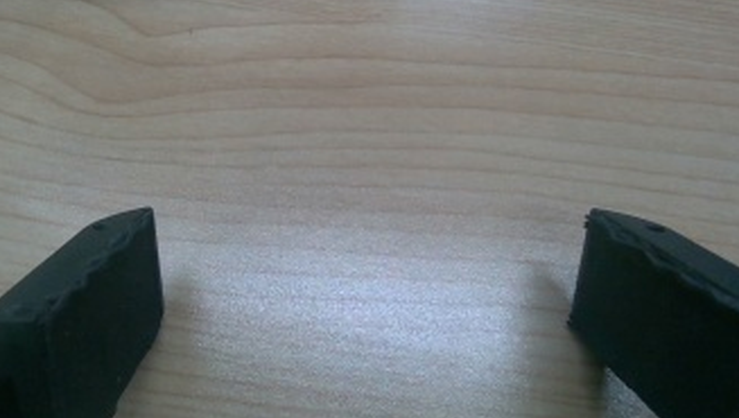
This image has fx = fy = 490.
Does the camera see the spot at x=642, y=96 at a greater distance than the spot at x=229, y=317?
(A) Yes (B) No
A
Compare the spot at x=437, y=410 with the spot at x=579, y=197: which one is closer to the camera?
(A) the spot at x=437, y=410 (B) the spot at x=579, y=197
A
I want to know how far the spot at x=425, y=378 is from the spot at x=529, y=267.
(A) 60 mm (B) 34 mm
B
